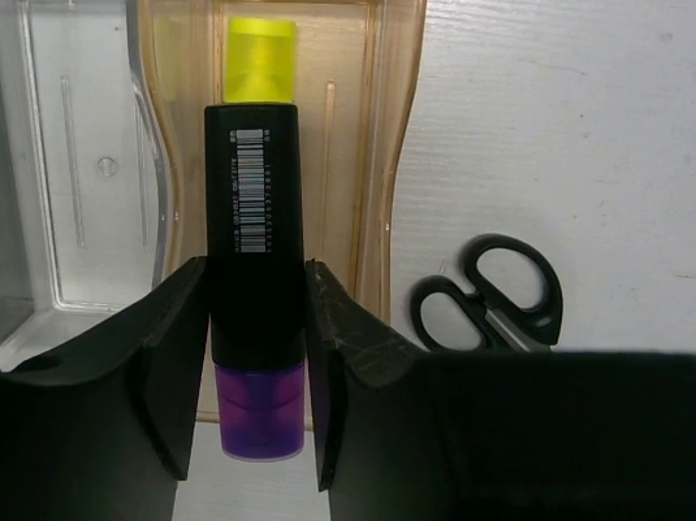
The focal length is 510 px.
nearer item, the purple highlighter near (254,274) vs the yellow highlighter near (262,60):
The purple highlighter
max dimension of the yellow highlighter near (262,60):
14.9 cm
required jaw opening for the yellow highlighter near (262,60):
2.6 cm
the amber tray camera distance:
20.8 cm
